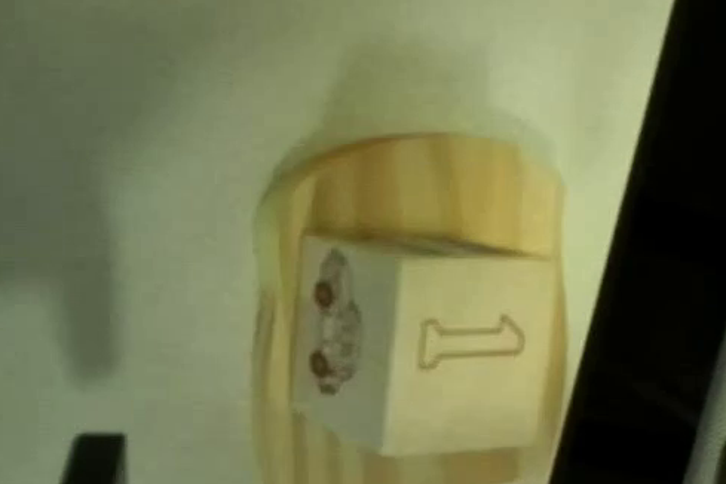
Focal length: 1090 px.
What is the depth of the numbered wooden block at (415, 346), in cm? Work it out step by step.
Real size: about 4.2 cm
Edge pixels: (297, 341), (551, 353)
Size in the image = sqrt((551 - 297)^2 + (353 - 341)^2) = 254 px
Distance = focal length * real size / size in the image = 1090 * 4.2 / 254 = 18.0 cm
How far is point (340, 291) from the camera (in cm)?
17.6
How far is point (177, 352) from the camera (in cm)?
19.2
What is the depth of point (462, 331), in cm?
16.7
